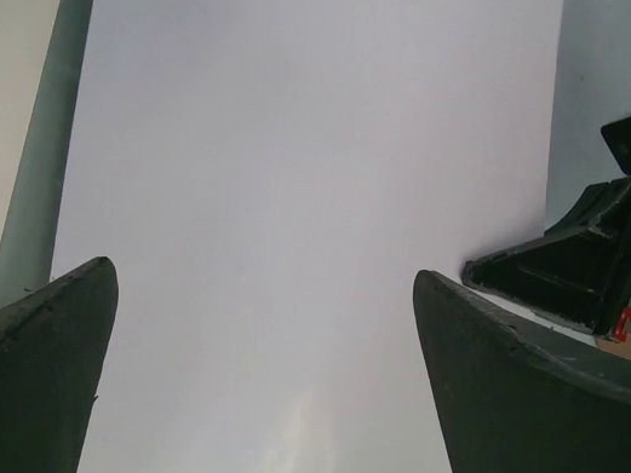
hmm, the sheet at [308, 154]... left of my hand or right? Format: JSON -> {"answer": "right"}
The sheet: still ahead of the fingertips after they advance 30 cm in the direction they face? Format: JSON -> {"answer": false}
